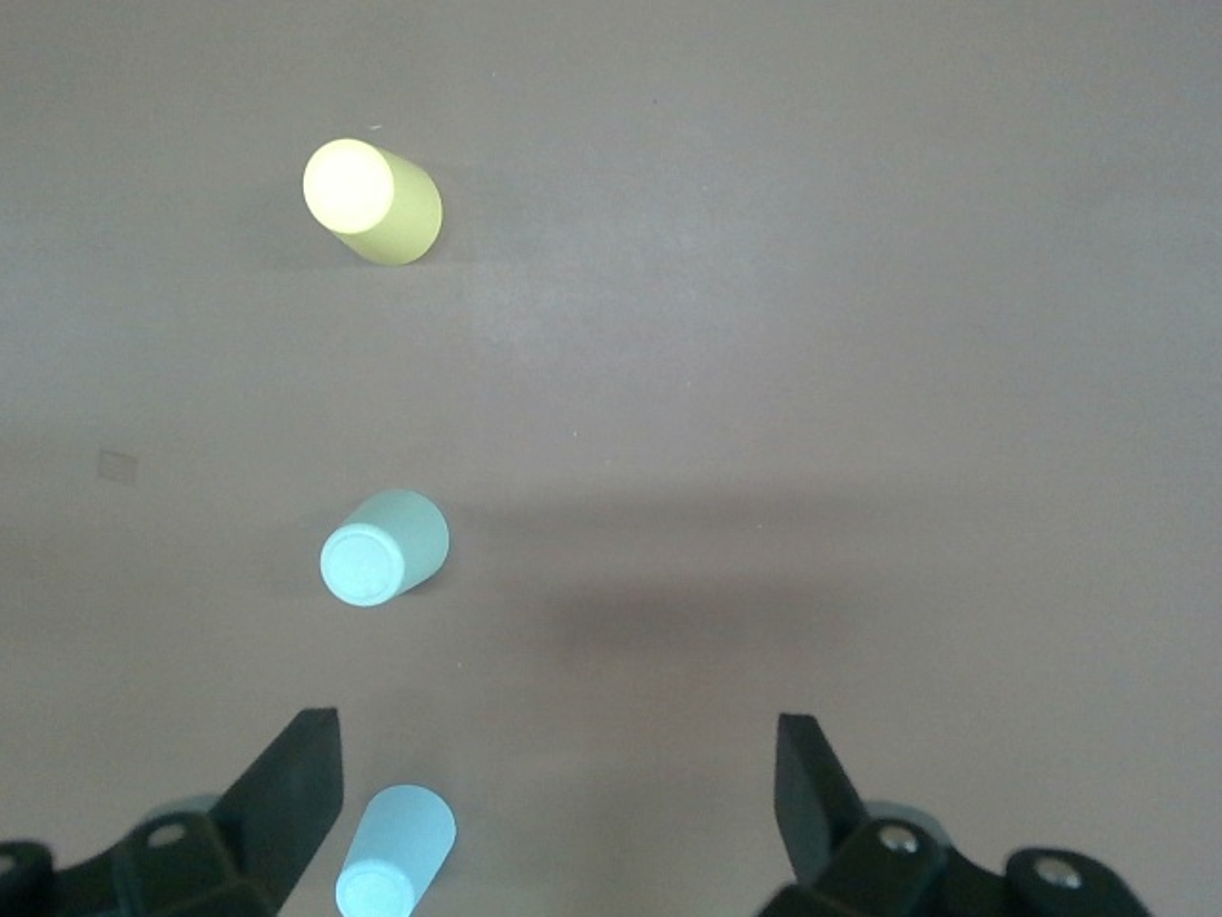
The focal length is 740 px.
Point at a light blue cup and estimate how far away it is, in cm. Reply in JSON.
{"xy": [392, 543], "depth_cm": 48.2}
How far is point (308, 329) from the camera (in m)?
0.55
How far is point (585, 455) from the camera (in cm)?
55.3
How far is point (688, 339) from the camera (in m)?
0.54
